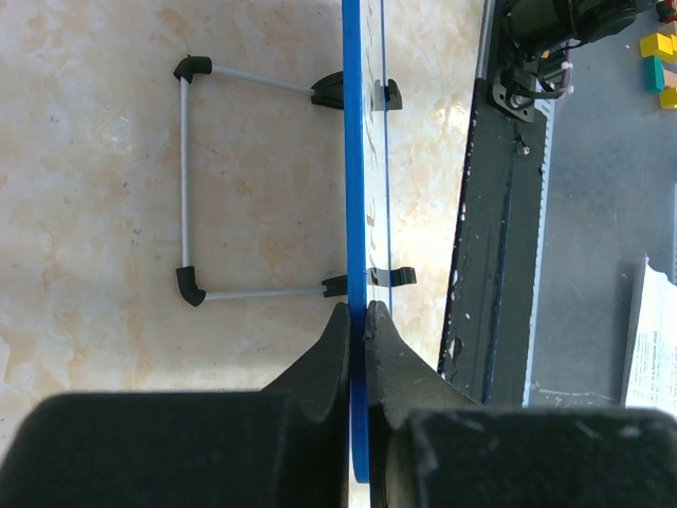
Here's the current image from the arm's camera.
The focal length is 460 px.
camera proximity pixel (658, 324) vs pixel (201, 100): Pixel (201, 100)
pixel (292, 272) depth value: 33.0 cm
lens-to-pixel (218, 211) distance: 30.4 cm
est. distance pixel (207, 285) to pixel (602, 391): 49.8 cm
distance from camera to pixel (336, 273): 35.1 cm
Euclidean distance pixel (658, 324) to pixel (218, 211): 63.0 cm
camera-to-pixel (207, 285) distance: 29.7 cm
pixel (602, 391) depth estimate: 54.2 cm
